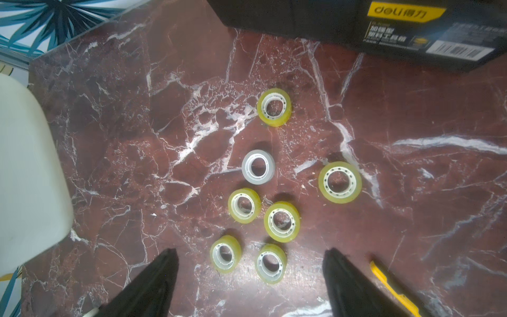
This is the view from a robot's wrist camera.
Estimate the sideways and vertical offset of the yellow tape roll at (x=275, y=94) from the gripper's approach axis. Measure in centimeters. right: 3 cm, up: 5 cm
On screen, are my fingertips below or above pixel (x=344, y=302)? above
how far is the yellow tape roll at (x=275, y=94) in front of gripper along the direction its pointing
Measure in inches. 8 in
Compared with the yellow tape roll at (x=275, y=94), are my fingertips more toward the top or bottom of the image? bottom
